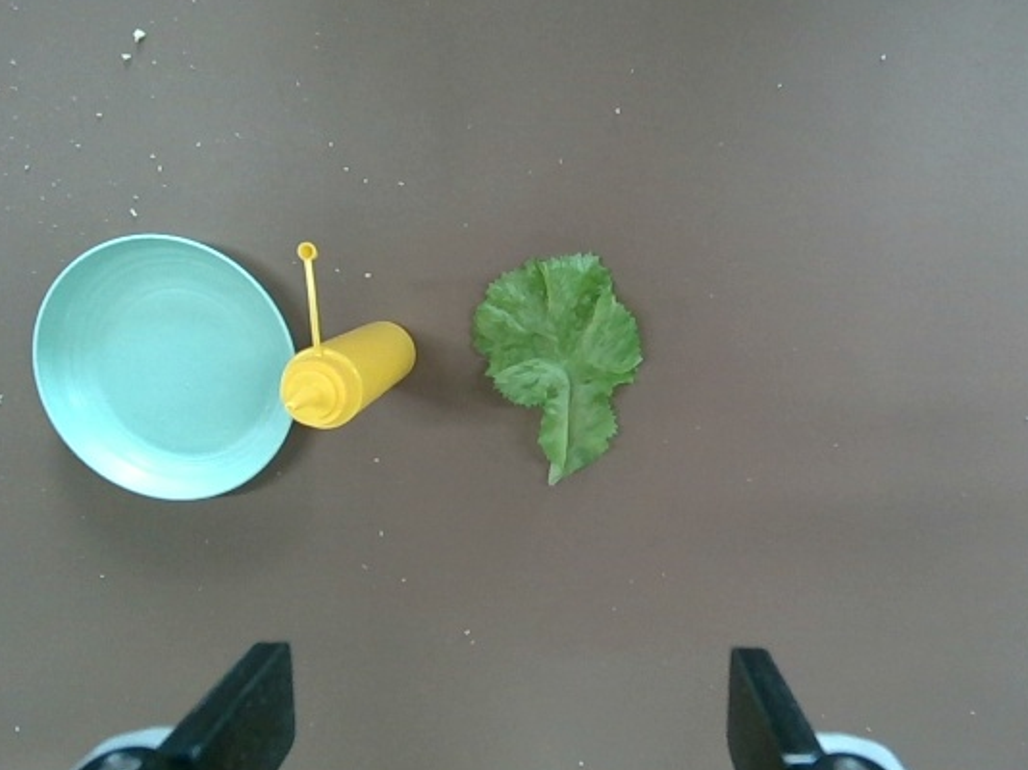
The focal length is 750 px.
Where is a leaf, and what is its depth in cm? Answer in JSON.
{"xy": [555, 333], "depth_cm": 54.3}
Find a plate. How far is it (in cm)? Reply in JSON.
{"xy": [162, 347], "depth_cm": 56.0}
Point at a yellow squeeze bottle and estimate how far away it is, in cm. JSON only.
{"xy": [334, 380], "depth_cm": 41.2}
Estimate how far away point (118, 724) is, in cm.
63.1
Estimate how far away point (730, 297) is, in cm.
54.4
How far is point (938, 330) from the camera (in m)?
0.544
